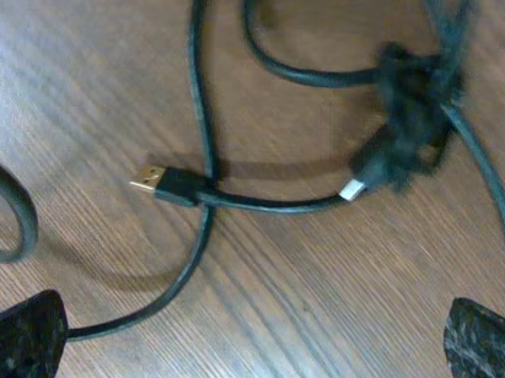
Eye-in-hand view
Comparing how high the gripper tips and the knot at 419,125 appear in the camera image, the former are lower.
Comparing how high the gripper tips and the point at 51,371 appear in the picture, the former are higher.
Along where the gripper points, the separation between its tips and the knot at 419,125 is 100 millimetres.
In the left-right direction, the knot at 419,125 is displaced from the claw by 72 millimetres right.
